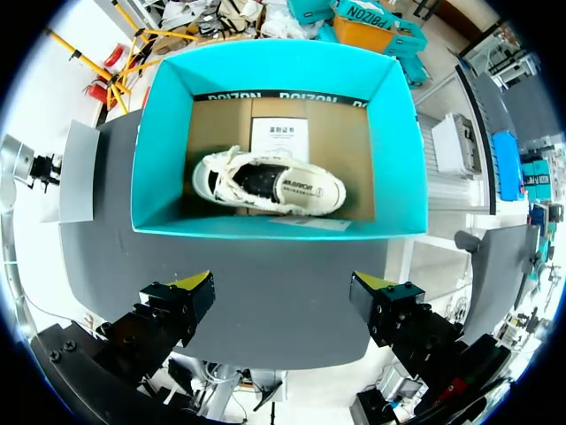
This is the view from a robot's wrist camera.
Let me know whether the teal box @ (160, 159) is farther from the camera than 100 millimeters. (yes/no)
Yes
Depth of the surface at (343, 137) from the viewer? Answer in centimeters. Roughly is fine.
Approximately 34 centimeters.
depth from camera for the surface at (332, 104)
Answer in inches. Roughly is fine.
Close to 13 inches.
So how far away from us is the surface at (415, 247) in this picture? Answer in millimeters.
Looks like 1062 millimeters.
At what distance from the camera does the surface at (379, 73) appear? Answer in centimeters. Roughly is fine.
Estimated at 23 centimeters.
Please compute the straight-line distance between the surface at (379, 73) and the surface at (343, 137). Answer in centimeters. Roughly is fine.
Approximately 16 centimeters.
